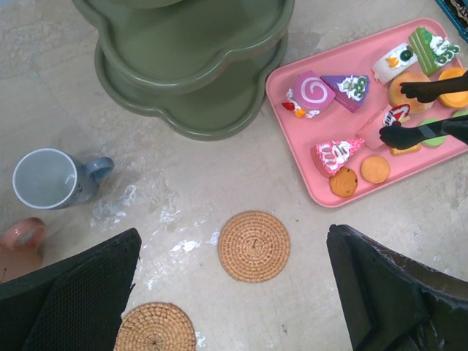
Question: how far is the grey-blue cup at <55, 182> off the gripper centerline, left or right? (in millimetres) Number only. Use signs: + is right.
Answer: -251

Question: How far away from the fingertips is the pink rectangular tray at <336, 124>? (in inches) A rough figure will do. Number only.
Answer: 14

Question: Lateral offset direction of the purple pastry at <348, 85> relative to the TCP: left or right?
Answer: right

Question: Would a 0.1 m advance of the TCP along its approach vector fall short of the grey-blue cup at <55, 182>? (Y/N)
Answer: Y.

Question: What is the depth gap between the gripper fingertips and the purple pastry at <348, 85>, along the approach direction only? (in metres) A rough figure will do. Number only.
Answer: 0.31

